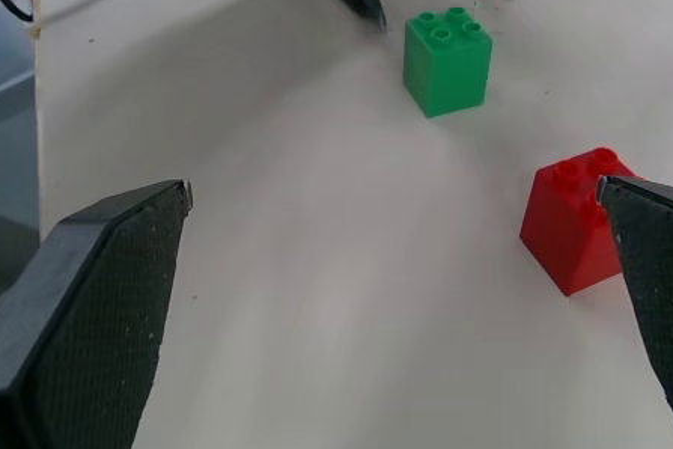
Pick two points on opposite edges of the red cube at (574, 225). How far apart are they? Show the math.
Physical span ≈ 5.1 cm
Edges: (561, 291), (590, 151)
Span in pixels = √((590 − 561)² + (291 − 151)²) = 143 px
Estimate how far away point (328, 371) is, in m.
0.191
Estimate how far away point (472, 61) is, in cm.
27.1
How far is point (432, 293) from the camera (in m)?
0.212
